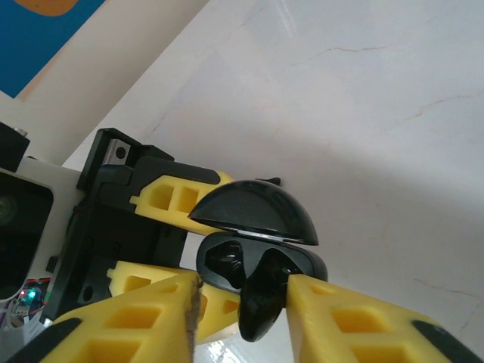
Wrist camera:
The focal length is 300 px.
The black earbud at [265, 299] is located 0.01 m from the end effector's fingertips.
